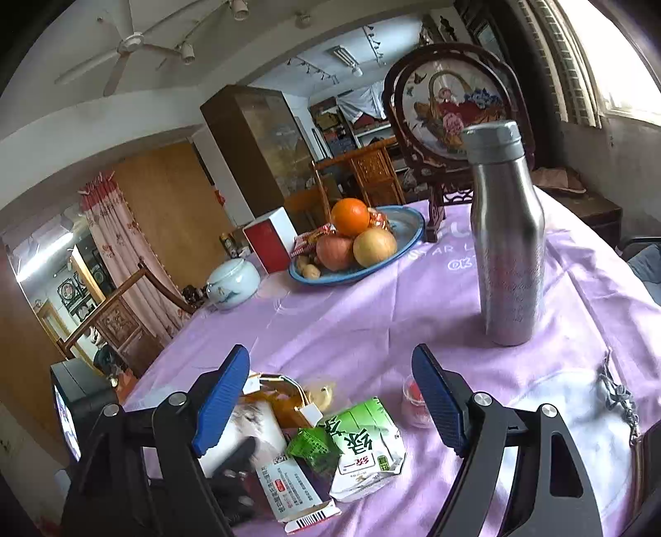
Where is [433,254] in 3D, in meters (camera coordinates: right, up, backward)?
(0.181, 0.049, -0.424)

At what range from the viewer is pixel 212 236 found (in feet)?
7.687

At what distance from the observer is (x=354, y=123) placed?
4396 mm

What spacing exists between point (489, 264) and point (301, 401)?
19.6 centimetres

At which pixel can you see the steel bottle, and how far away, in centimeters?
(508, 248), 17.2 centimeters

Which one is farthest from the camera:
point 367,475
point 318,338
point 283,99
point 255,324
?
point 283,99

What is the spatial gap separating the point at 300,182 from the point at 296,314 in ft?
8.845

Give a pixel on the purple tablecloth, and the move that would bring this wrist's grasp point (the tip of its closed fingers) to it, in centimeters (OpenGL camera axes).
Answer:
(413,298), offset (11.8, 1.3, -22.5)

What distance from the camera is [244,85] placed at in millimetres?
2007

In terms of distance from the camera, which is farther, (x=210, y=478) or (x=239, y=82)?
(x=239, y=82)

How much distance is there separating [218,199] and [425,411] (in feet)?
9.305

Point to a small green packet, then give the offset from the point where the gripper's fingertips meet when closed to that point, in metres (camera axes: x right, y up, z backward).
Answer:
[314,446], offset (-0.014, -0.093, -0.040)

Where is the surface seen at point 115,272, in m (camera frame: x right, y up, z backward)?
(-1.632, 0.070, -1.409)

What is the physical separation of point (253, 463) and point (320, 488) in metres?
0.063

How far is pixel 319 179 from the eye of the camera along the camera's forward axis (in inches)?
45.91

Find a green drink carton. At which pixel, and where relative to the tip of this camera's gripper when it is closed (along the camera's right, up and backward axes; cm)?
(368, 446), offset (2.6, -8.6, -2.9)

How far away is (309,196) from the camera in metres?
1.566

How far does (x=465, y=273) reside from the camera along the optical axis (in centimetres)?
34.4

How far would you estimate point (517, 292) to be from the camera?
0.184 meters

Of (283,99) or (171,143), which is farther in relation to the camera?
(283,99)

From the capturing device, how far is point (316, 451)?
16.7cm

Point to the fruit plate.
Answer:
(409, 231)

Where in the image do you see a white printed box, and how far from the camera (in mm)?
(289, 488), 146 mm
